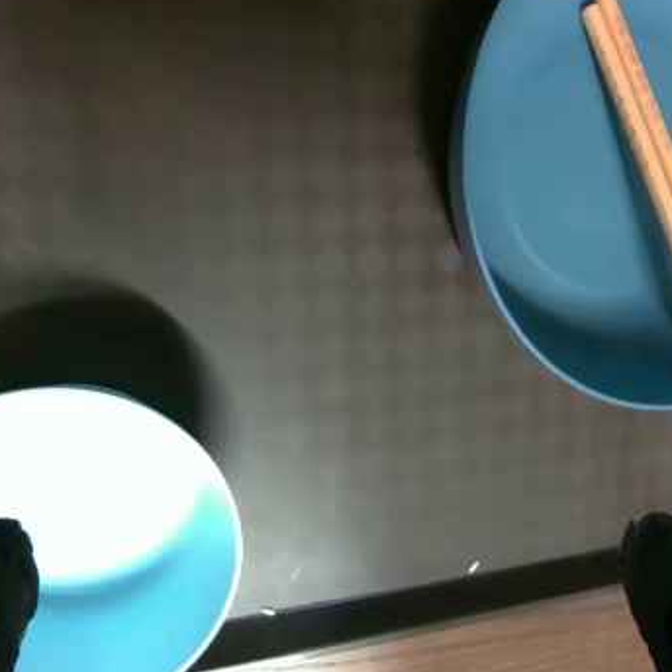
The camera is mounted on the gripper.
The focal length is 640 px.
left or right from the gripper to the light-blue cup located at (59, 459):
left
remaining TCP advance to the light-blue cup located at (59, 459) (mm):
123
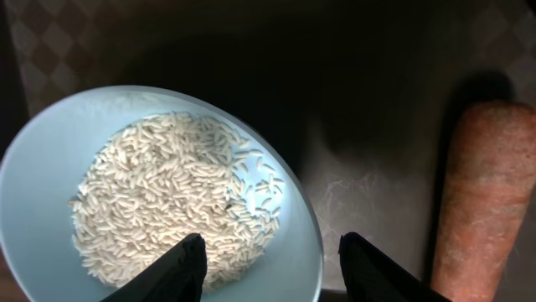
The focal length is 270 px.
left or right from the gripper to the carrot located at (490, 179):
right
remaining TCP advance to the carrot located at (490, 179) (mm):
13
